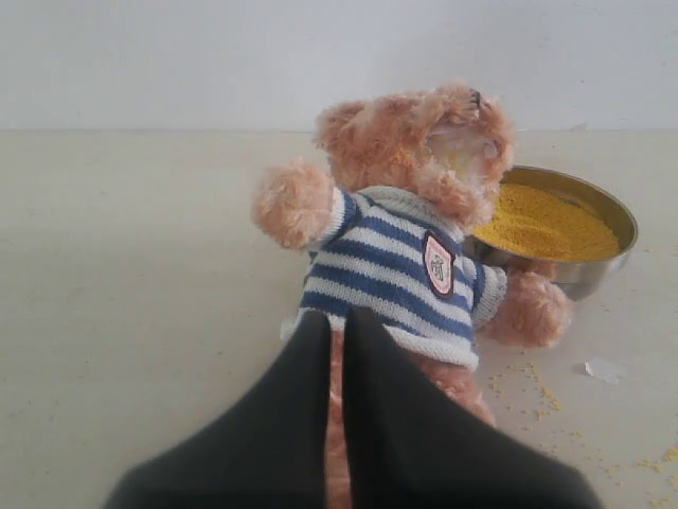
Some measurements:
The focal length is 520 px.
Query: Measure the straight-line distance from the point at (621, 313) to the small white scrap seen at (605, 369).
Result: 67 mm
Query: farther from camera: the point at (628, 382) than the point at (621, 313)? (yes/no)
Result: no
Query: I want the one farther from the camera, the point at (635, 361) or the point at (462, 294).
Result: the point at (635, 361)
Query: Not the pixel distance, the real one: how far is the point at (462, 294) from the point at (635, 361)?
Result: 171 mm
Query: what is distance of the small white scrap seen at (605, 369) to the camera
Result: 359 mm
Query: I need the actual distance from the point at (628, 382) to the point at (46, 409), not the on-screen one.
Result: 374 mm
Query: Depth to the point at (82, 481), please.
Result: 286 mm
